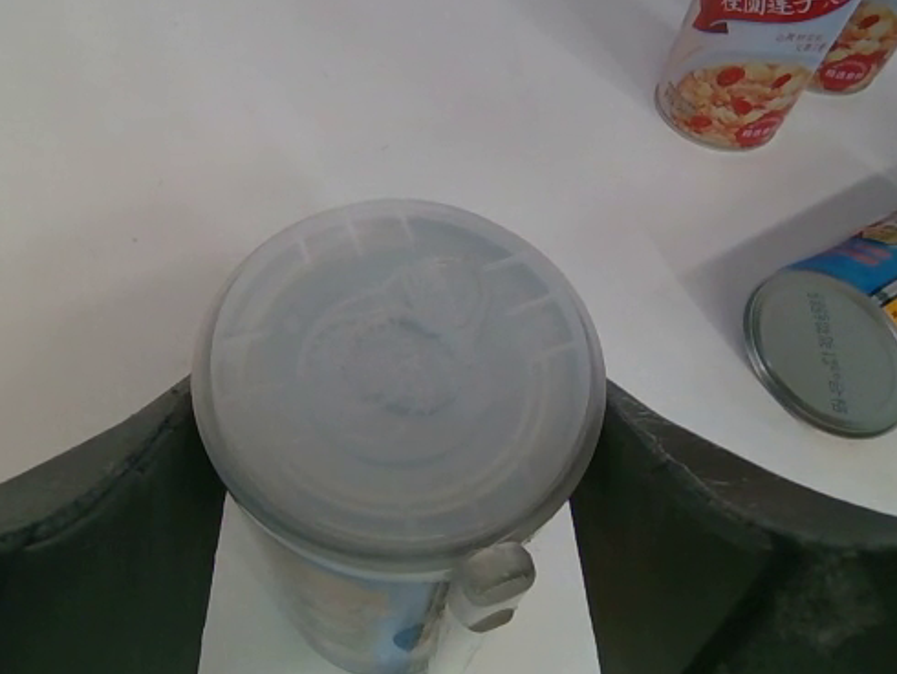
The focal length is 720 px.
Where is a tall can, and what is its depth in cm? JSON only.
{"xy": [398, 376], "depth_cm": 10.9}
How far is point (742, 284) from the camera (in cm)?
30.5
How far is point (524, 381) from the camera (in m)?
0.110
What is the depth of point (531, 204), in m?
0.324
